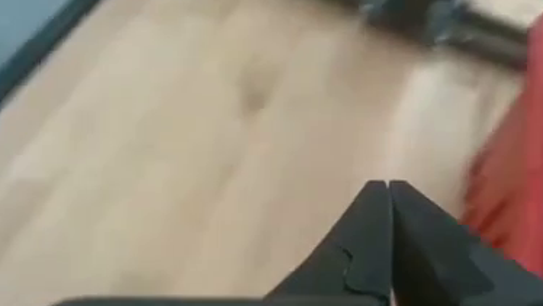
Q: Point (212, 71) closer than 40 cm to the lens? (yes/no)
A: No
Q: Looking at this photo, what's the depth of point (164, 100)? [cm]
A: 53.1 cm
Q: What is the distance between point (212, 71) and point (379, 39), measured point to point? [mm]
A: 224 mm
